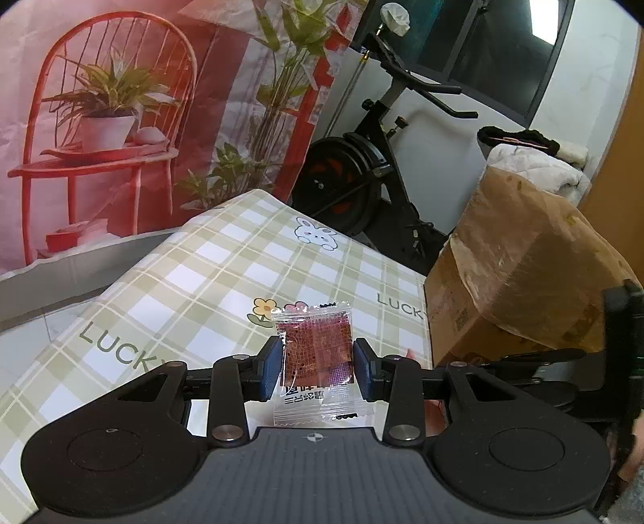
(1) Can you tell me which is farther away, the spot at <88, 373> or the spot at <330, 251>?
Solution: The spot at <330, 251>.
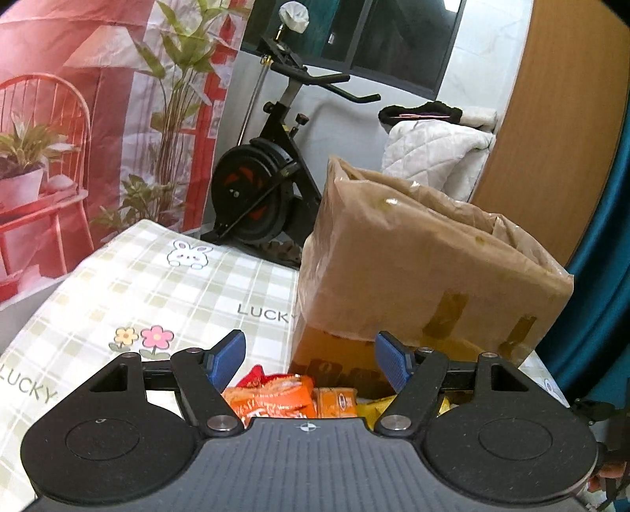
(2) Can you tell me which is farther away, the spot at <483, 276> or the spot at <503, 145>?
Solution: The spot at <503, 145>.
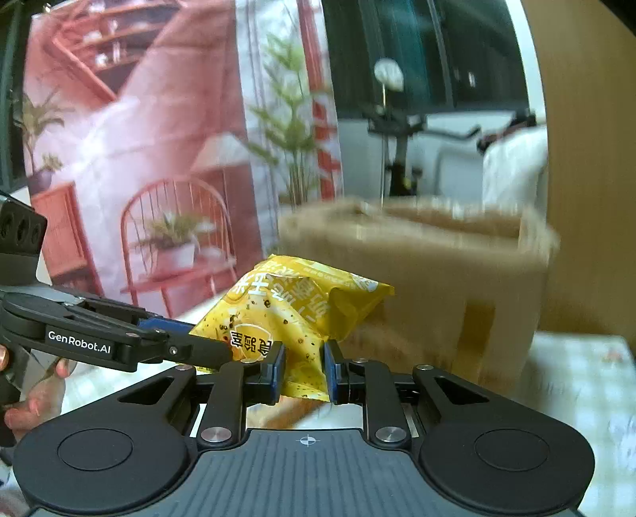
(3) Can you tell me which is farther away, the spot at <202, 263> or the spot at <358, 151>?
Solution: The spot at <358, 151>.
